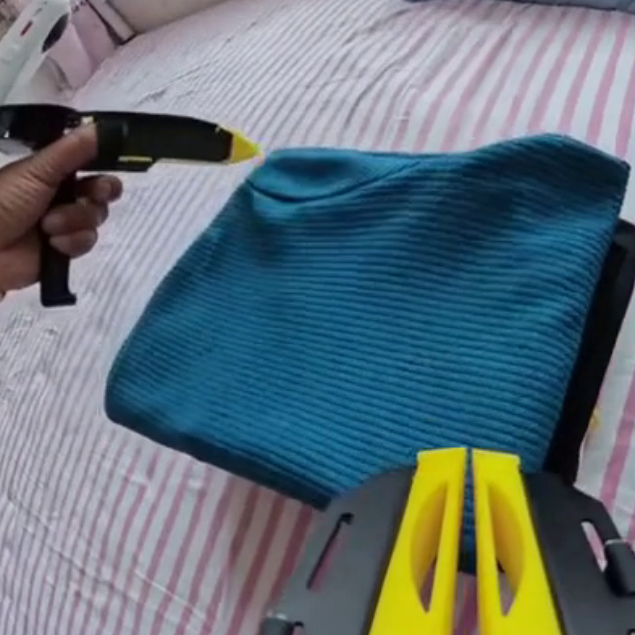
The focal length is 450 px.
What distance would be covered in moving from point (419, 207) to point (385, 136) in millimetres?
334

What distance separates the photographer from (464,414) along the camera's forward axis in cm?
21.2

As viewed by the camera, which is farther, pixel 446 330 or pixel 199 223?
pixel 199 223

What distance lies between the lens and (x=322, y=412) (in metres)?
0.256

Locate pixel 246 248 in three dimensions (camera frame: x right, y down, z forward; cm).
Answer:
(-5.6, -5.4, 36.5)

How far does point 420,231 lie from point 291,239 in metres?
0.101

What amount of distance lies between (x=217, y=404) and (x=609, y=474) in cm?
28.8

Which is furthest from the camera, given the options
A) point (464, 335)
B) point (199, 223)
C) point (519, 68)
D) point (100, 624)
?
point (199, 223)

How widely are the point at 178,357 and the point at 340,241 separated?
0.465 feet

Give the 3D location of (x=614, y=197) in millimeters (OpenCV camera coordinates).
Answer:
(164, -81, 230)

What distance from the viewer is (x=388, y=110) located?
1.974 ft

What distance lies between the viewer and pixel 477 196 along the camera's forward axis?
0.873 ft

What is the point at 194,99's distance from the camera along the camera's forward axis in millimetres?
982

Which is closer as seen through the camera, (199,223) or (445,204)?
(445,204)

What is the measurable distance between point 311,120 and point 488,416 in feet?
1.980

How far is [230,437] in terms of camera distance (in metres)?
0.276

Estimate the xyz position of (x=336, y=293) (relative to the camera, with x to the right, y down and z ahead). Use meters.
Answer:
(0.012, -0.015, 0.295)

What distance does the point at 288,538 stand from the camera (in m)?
0.376

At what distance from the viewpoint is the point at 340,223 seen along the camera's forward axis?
320mm

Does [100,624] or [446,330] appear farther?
[100,624]

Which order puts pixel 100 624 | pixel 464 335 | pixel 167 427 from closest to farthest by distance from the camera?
1. pixel 464 335
2. pixel 167 427
3. pixel 100 624

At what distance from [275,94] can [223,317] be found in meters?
0.598

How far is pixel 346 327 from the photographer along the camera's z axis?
0.911 feet
